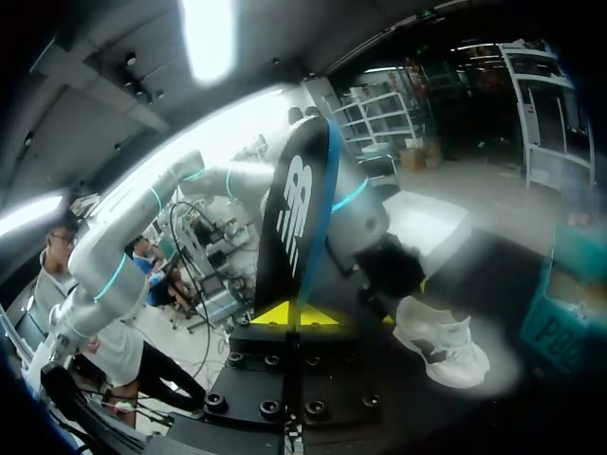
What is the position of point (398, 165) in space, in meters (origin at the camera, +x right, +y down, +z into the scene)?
(1.999, -1.247, 3.455)

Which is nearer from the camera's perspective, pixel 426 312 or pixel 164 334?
pixel 426 312

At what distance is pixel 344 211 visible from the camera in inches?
9.68

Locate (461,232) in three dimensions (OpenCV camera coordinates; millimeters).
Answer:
(540, 14, 497)

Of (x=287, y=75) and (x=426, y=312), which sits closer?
(x=426, y=312)

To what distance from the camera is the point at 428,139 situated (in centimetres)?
265.9

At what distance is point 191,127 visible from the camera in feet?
11.897

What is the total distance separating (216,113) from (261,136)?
3.232m

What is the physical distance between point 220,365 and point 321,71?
5.863 m

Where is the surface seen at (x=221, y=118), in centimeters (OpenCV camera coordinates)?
(-170.2, -245.6, 377.6)

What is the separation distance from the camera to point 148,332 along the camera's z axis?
7.145 feet

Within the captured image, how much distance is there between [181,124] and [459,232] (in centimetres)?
497.9

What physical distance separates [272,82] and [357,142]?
2538 mm

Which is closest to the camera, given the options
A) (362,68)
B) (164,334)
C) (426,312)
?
(426,312)

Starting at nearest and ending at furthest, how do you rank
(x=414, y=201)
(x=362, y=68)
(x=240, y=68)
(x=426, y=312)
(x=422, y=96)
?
(x=426, y=312)
(x=414, y=201)
(x=422, y=96)
(x=240, y=68)
(x=362, y=68)

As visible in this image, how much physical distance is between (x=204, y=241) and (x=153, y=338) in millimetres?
2011

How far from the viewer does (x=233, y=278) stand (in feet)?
7.535

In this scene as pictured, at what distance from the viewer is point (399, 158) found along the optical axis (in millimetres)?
3368

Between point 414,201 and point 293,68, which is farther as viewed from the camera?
point 293,68

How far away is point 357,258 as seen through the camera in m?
0.285

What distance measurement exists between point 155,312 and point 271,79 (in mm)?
5524

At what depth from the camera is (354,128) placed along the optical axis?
4398 millimetres

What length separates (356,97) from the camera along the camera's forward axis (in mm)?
3331
